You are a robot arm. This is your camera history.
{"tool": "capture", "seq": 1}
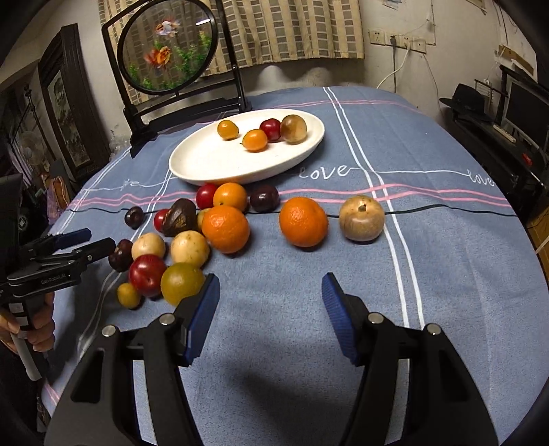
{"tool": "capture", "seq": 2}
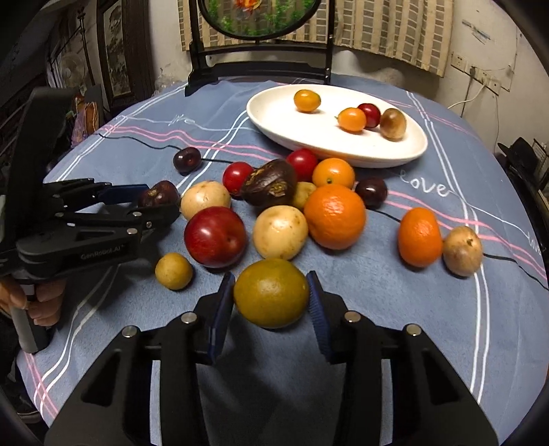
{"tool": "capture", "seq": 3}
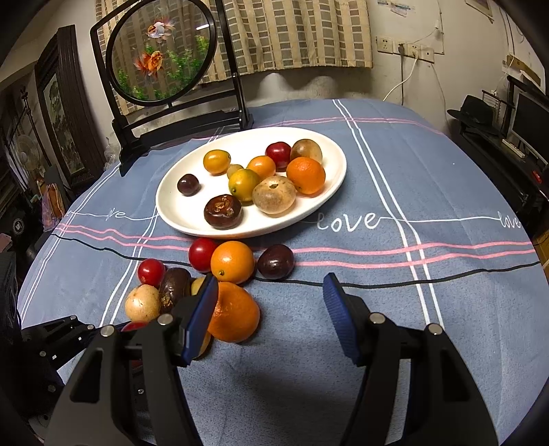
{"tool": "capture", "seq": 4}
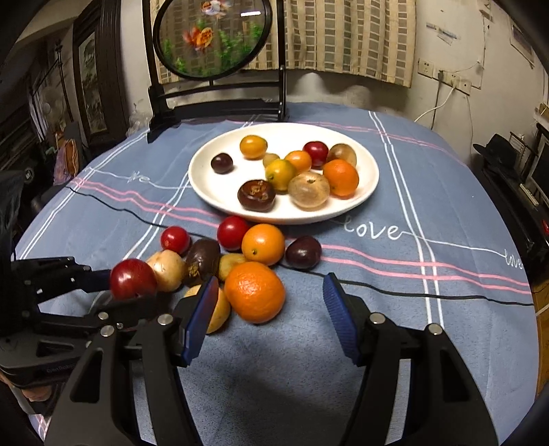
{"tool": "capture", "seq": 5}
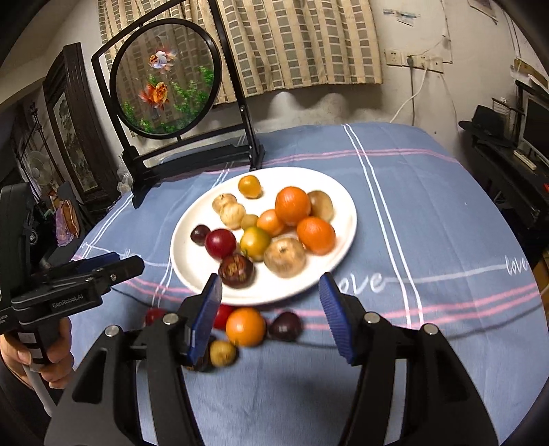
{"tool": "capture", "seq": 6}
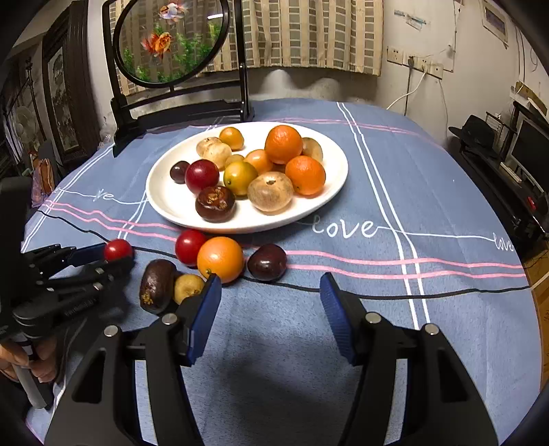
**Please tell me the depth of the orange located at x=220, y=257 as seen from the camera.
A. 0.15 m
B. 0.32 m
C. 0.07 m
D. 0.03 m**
A. 0.15 m

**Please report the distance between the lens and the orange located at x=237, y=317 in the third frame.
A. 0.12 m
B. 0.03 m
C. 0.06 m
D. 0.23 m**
A. 0.12 m

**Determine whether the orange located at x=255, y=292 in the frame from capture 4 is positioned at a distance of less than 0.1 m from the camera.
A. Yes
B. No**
B. No

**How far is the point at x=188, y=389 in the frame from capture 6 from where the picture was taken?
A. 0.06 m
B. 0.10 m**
B. 0.10 m

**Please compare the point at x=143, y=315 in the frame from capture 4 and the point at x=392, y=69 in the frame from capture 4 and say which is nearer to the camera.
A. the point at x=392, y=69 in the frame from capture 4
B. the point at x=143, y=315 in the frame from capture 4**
B. the point at x=143, y=315 in the frame from capture 4

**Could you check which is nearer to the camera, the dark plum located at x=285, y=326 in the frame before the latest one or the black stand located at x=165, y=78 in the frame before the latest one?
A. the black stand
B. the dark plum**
B. the dark plum

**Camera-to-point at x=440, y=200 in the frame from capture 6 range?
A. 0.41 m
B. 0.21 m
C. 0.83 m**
B. 0.21 m

